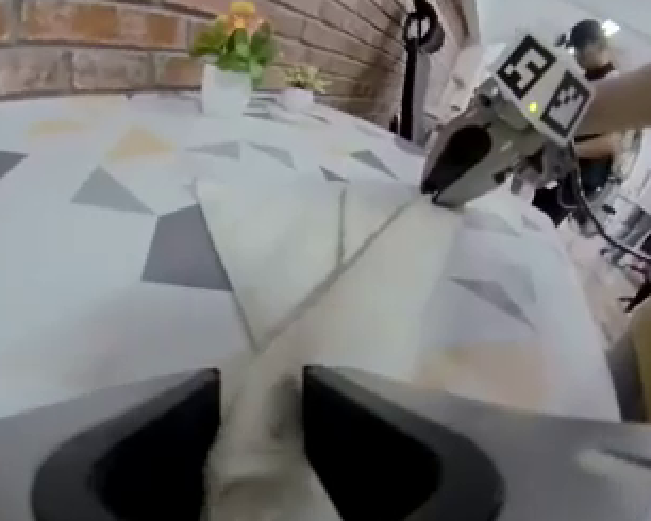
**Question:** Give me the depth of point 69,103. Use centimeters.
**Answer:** It's roughly 26.7 centimeters from the lens.

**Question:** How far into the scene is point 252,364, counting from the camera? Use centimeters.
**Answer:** 13.3 centimeters or so.

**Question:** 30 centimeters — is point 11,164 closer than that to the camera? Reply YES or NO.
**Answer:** YES

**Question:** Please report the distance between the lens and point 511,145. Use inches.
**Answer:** 11.4 inches.

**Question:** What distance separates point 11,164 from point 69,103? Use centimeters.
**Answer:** Just about 17.0 centimeters.

